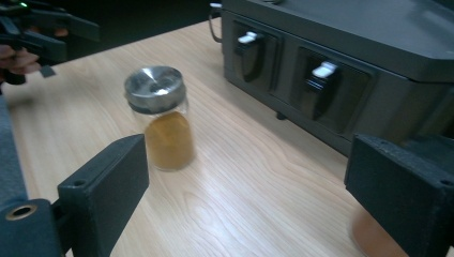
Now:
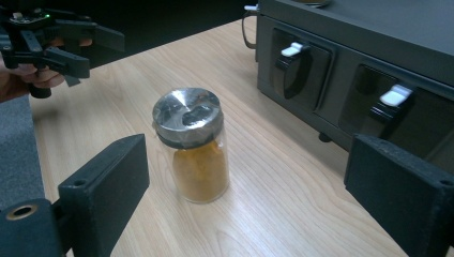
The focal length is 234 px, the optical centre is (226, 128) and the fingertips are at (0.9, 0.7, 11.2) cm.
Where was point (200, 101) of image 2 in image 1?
[165, 75]
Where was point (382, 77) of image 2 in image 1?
[315, 56]
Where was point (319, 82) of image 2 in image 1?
[271, 66]
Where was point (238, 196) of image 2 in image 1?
[203, 164]
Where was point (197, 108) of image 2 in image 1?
[163, 81]
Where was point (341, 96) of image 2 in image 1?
[289, 77]
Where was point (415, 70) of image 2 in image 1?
[339, 49]
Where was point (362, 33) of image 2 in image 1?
[299, 21]
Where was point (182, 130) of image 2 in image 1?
[149, 96]
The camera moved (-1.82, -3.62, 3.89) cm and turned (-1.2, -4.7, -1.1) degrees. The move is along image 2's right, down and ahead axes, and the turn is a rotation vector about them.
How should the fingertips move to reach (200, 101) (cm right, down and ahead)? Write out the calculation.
Match in image 1: (165, 75)
Lens distortion: small
Corrected for the turn = (165, 75) rotated by (1.2, 4.7, 1.1) degrees = (186, 70)
Disparity in y = 70 − 101 = -31 px
Pixels from centre = 70 − 128 = -58 px
Depth = (focal length × move down − pixels from centre × move ahead) / disparity = (234 × (-3.62) − (-58) × 3.89) / (-31) = (-847.08 − (-225.62)) / (-31) = -621.46 / (-31) = 20.0 cm
Right of the camera = (x − centre x) × depth / focal length = (200 − 226) × 20.0 / 234 = -2.2 cm
Down from the camera = (y − centre y) × depth / focal length = (101 − 128) × 20.0 / 234 = -2.3 cm
Offset = (right, down, depth) − fingertips = (-2.2, -2.3, 20.0) − (0.9, 0.7, 11.2) = (-3.1, -3.0, 8.8) cm
Between the fingers? no
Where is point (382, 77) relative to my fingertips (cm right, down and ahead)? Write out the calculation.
Match in image 1: (315, 56)
Lens distortion: small
Corrected for the turn = (315, 56) rotated by (1.2, 4.7, 1.1) degrees = (340, 50)
Disparity in x = 340 − 382 = -42 px
Pixels from centre = 340 − 226 = 114 px
Depth = (focal length × move right − pixels from centre × move ahead) / disparity = (234 × (-1.82) − 114 × 3.89) / (-42) = (-425.88 − 443.46) / (-42) = -869.34 / (-42) = 20.7 cm
Right of the camera ≈ 14.0 cm
Down from the camera ≈ -4.6 cm
Offset = (right, down, depth) − fingertips = (14.0, -4.6, 20.7) − (0.9, 0.7, 11.2) = (13.1, -5.3, 9.5) cm
Between the fingers? no
